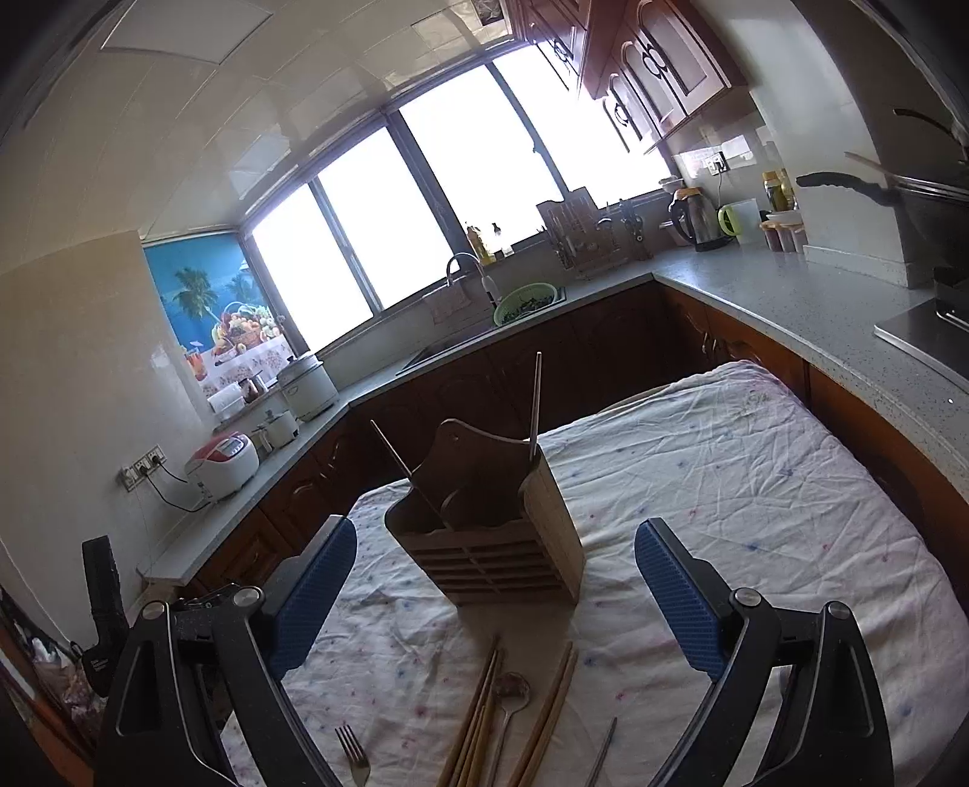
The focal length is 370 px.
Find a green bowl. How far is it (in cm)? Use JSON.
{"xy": [526, 299], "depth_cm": 166.6}
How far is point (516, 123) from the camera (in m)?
1.617
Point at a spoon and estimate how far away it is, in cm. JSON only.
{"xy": [513, 689], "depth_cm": 24.0}
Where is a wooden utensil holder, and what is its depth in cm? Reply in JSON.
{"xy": [499, 536], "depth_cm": 29.0}
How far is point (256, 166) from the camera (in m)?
1.502
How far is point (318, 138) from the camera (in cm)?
164.4
